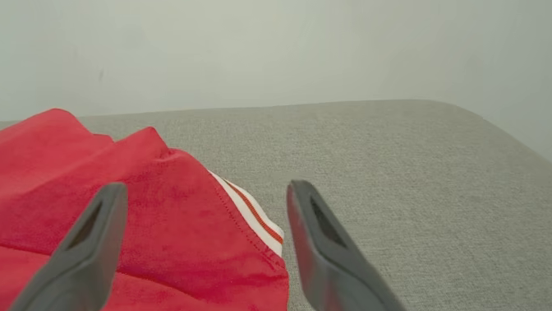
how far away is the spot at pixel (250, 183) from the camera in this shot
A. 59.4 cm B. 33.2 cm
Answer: B. 33.2 cm
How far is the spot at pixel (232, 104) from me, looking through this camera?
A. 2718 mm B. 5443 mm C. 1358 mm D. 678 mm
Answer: D. 678 mm
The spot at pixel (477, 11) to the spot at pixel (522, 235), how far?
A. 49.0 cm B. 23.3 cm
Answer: A. 49.0 cm
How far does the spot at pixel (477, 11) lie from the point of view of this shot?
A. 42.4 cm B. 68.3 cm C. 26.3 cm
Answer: B. 68.3 cm
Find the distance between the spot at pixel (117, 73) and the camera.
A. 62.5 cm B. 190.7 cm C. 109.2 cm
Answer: A. 62.5 cm
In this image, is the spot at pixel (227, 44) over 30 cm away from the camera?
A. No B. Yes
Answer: B. Yes
